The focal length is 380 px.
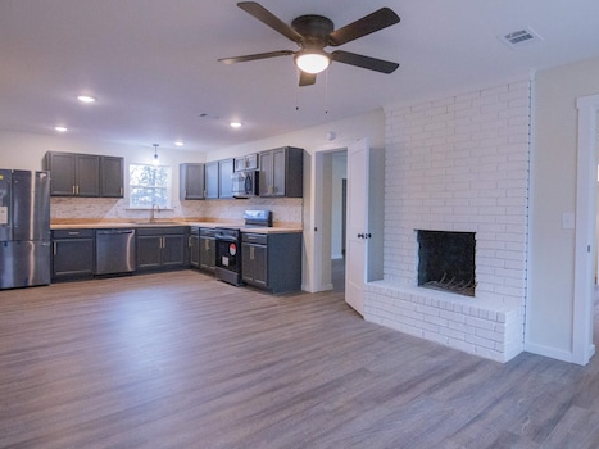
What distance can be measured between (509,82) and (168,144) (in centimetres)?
594

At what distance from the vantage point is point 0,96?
4.33 metres

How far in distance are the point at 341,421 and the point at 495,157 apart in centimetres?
263

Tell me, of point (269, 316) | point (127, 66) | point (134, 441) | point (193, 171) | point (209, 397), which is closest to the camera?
point (134, 441)

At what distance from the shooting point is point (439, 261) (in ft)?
13.6

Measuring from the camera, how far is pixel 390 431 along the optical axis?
2.09m

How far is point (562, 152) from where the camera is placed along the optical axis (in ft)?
9.82

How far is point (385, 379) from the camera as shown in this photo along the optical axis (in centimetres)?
271

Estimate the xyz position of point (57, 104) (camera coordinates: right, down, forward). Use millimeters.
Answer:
(-2825, -1411, 4585)

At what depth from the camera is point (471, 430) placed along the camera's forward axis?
82.1 inches

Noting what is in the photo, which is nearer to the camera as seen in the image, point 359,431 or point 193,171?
point 359,431

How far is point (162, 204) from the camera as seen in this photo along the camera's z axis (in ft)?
25.9

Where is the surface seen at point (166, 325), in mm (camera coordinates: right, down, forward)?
(-1349, 1024, 3982)

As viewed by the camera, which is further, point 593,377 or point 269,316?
point 269,316

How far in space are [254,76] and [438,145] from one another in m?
1.96

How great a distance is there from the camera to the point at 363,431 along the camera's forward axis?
6.86 ft

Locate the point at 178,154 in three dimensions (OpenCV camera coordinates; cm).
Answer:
(-248, -146, 800)

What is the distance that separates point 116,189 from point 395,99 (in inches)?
212

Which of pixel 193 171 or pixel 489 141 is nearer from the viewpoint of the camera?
pixel 489 141

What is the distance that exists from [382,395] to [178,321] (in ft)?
8.01

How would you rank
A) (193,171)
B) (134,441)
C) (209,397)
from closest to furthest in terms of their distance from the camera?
(134,441)
(209,397)
(193,171)

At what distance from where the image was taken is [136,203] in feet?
25.0

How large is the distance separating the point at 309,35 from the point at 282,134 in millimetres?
3625
